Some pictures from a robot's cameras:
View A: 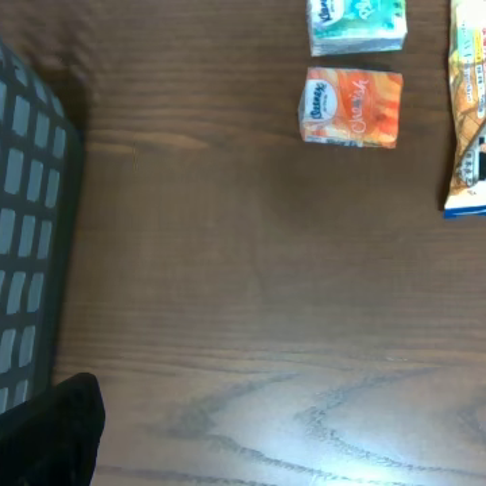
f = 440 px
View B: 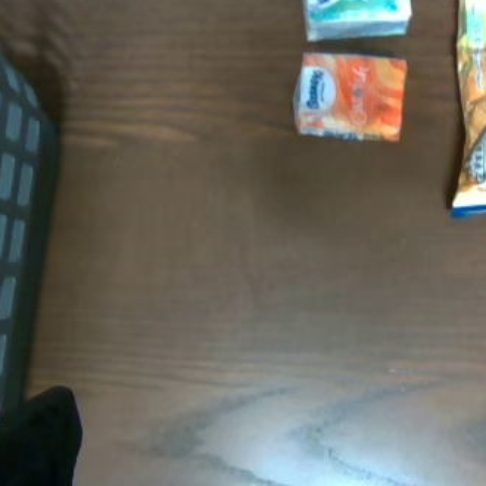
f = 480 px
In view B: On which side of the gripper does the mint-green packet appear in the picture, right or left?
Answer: right
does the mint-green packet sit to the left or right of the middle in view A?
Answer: right
